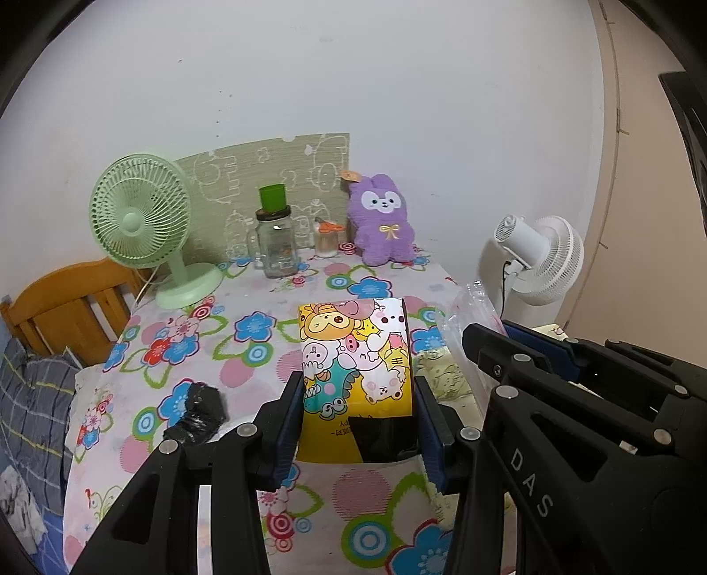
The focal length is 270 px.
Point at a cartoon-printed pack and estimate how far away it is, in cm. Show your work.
Position in the image: (354, 344)
Endpoints: (304, 380), (411, 380)
Size in the image = 411 - 304 = 107 px
Physical size ~ 4.1 cm
Distance = focal length * physical size / size in the image = 270 * 4.1 / 107 = 10.3 cm
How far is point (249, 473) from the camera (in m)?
0.060
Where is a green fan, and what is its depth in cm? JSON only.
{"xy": [141, 206], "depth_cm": 30.8}
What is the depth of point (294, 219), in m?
0.623
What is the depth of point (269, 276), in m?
0.545
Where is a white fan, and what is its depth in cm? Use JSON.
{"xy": [546, 250], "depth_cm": 61.7}
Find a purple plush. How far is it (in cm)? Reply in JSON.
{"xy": [376, 210], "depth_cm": 55.1}
